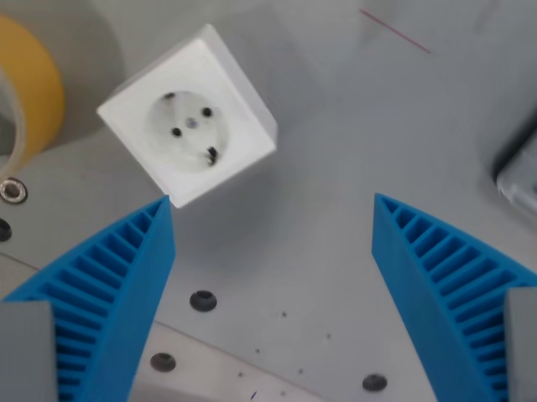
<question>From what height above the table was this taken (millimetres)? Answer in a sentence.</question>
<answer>The lens's height over the table is 279 millimeters.</answer>
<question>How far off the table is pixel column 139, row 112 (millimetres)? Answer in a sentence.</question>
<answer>Measured up from the table, pixel column 139, row 112 is at 48 millimeters.</answer>
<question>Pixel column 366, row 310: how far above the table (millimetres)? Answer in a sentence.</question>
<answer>Measured up from the table, pixel column 366, row 310 is at 0 millimeters.</answer>
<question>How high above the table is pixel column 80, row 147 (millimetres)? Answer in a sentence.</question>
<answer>Pixel column 80, row 147 is 0 millimeters above the table.</answer>
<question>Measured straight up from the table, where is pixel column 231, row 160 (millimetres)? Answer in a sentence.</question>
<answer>Pixel column 231, row 160 is 50 millimeters above the table.</answer>
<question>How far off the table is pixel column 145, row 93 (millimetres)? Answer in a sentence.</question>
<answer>Measured up from the table, pixel column 145, row 93 is at 48 millimeters.</answer>
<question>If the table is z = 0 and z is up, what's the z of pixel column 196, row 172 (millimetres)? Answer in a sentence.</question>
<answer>Measured up from the table, pixel column 196, row 172 is at 48 millimeters.</answer>
